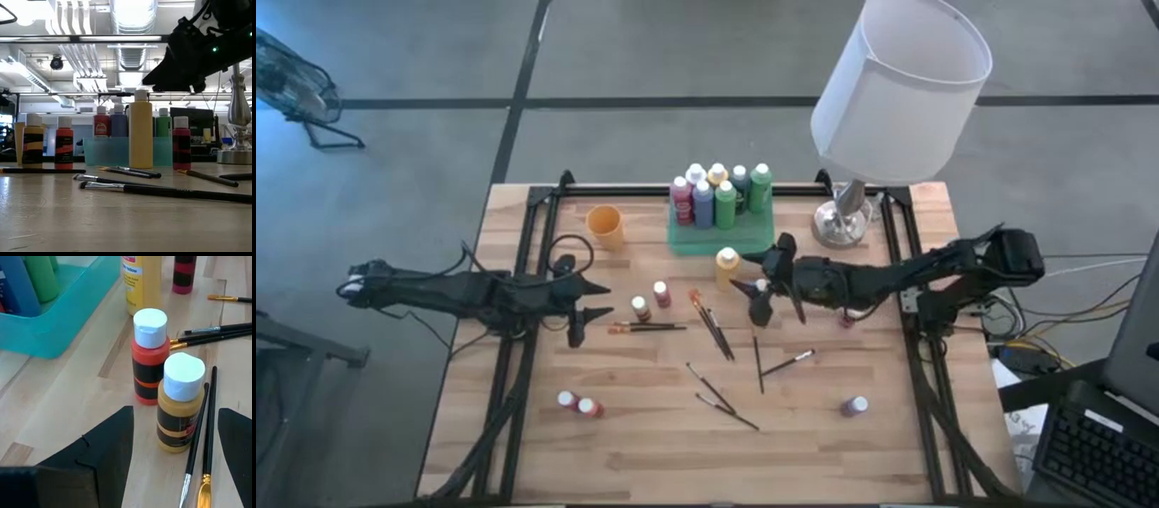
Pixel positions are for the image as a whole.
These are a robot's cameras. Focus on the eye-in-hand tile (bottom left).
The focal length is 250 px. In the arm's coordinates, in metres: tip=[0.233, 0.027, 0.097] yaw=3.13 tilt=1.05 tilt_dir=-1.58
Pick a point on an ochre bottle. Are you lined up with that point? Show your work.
Ochre bottle: pixel (180, 404)
Spot straight below the gripper: (168, 492)
Offset right in the picture ≈ 0.009 m
Offset up in the picture ≈ 0.040 m
Picture right, in the arm's axes = (cos(yaw), sin(yaw)) = (cos(3.13), sin(3.13)) = (-1.000, 0.012)
Picture up, in the arm's axes = (-sin(yaw), cos(yaw)) = (-0.012, -1.000)
Move = offset right × picture right + offset up × picture up = 0.009 × (-1.000, 0.012) + 0.040 × (-0.012, -1.000) = (-0.009, -0.040) m
New position = tip + move = (0.233, 0.027) + (-0.009, -0.040) = (0.224, -0.013) m
Distance to move = √((-0.009)² + (-0.040)²) = 0.041 m
Lined up (within 0.02 m)? 0.041 ≥ 0.02, so no
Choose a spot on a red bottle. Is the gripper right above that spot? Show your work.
Red bottle: pixel (148, 355)
Spot straight below the gripper: (168, 492)
Offset right in the picture ≈ -0.015 m
Offset up in the picture ≈ 0.090 m
Picture right, in the arm's axes = (cos(yaw), sin(yaw)) = (cos(3.13), sin(3.13)) = (-1.000, 0.012)
Picture up, in the arm's axes = (-sin(yaw), cos(yaw)) = (-0.012, -1.000)
Move = offset right × picture right + offset up × picture up = -0.015 × (-1.000, 0.012) + 0.090 × (-0.012, -1.000) = (0.014, -0.090) m
New position = tip + move = (0.233, 0.027) + (0.014, -0.090) = (0.247, -0.063) m
Distance to move = √(0.014² + (-0.090)²) = 0.091 m
Lined up (within 0.02 m)? 0.091 ≥ 0.02, so no
